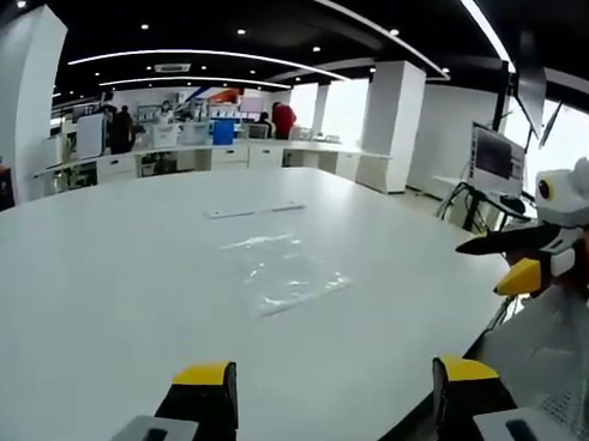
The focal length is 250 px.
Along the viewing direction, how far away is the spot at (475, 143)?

Around 0.719 m.

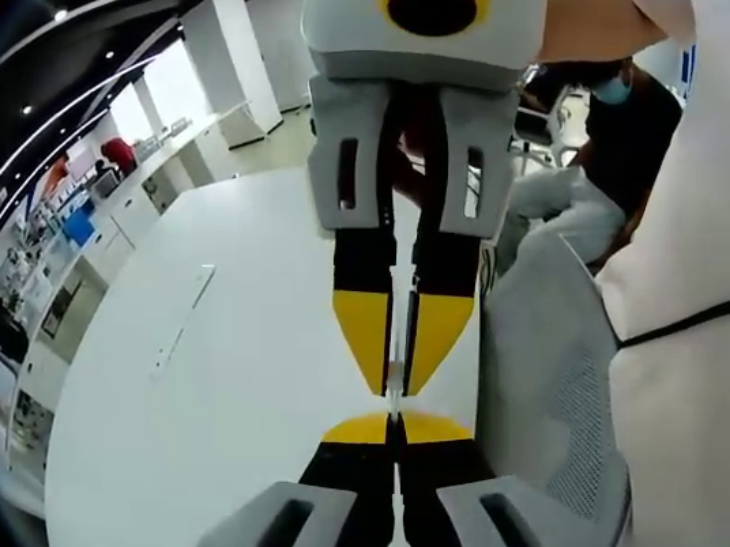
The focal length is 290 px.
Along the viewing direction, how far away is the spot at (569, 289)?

Around 0.245 m.

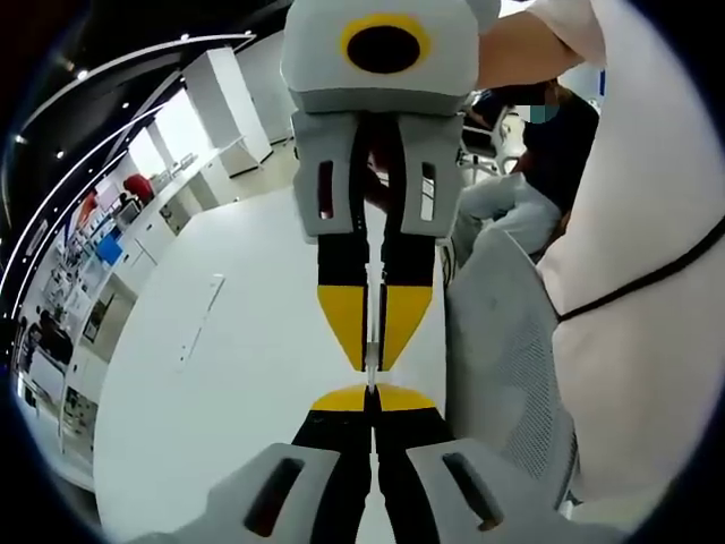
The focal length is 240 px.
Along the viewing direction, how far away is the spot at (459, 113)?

Around 0.090 m.

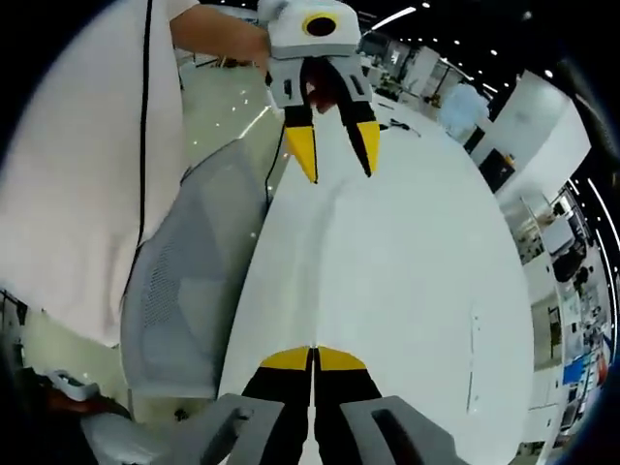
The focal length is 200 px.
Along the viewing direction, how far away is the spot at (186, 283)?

Around 0.249 m.

